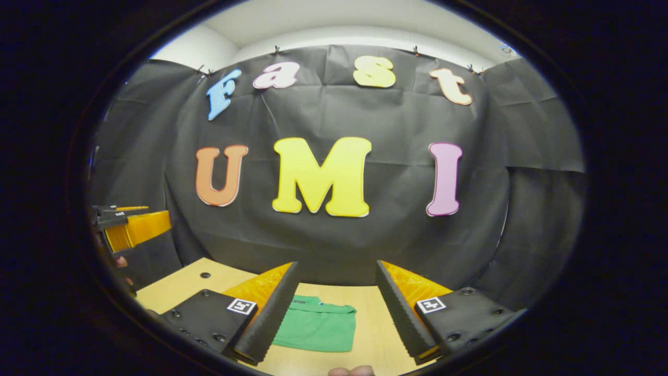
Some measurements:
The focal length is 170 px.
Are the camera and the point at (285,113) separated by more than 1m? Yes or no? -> no
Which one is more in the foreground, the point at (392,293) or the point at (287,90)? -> The point at (392,293).
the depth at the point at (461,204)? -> Approximately 0.515m.
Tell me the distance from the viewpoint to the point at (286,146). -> Its depth is about 0.596m.
